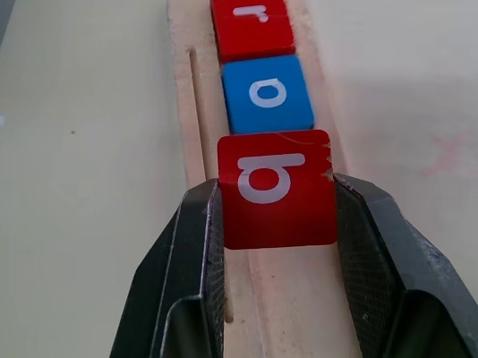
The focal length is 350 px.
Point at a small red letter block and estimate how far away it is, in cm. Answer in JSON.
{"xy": [276, 174], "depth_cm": 9.5}
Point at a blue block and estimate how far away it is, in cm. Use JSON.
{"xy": [268, 100], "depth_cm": 13.2}
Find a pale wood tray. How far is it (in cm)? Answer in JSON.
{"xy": [291, 330], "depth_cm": 11.1}
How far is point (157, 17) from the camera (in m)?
0.154
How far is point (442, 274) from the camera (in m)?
0.060
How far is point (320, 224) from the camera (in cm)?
9.3
